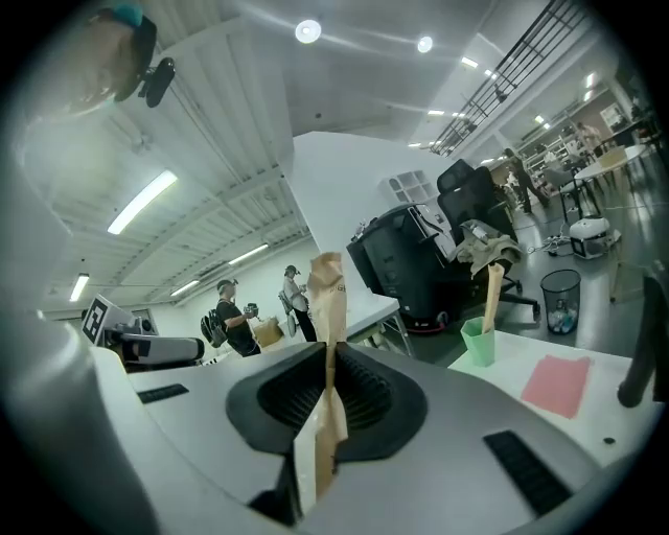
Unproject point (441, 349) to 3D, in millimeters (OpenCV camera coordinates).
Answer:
(749, 586, 905)

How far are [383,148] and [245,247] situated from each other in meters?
4.218

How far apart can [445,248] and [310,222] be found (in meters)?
1.381

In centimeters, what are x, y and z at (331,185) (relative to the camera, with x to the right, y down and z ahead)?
(-4.1, -138.5, 255.7)

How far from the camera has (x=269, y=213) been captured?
138.63 inches

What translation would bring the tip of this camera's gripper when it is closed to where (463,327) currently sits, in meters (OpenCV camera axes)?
(0.294, 0.085, 0.175)

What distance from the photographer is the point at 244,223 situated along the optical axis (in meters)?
3.217

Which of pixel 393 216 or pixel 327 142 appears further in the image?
pixel 327 142

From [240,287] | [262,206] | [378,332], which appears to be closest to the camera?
[378,332]

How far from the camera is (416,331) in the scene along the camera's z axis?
3.973ft

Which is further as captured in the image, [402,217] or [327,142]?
[327,142]

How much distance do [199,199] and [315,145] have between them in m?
2.338

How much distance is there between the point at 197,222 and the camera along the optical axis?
2058mm

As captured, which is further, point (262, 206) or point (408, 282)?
point (262, 206)

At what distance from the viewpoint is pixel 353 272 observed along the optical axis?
165.1 cm

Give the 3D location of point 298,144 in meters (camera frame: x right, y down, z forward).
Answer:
(-0.718, -2.429, 2.684)

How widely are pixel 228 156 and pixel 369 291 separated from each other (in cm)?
231.2

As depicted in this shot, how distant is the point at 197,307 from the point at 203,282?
36.43 inches

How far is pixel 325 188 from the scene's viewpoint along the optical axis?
2.516 m

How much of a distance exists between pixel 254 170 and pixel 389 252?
90.31 inches

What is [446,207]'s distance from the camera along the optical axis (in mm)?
1176

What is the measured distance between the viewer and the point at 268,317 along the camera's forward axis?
4966mm

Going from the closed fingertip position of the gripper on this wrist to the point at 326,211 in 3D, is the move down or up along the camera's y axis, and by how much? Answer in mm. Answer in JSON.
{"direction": "up", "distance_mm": 677}

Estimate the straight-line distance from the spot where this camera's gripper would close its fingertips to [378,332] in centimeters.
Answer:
170.2

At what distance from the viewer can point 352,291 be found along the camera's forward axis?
163.3 cm

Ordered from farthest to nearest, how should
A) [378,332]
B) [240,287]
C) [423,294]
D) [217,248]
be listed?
1. [240,287]
2. [217,248]
3. [378,332]
4. [423,294]

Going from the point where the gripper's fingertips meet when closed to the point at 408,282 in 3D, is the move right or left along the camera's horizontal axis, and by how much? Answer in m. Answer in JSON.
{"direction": "right", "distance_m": 0.606}
